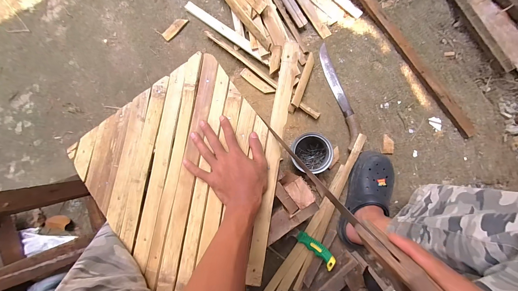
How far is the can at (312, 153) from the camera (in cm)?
61.6
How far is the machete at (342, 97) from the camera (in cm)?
67.5
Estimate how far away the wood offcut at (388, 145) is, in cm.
66.1
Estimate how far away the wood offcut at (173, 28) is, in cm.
74.0
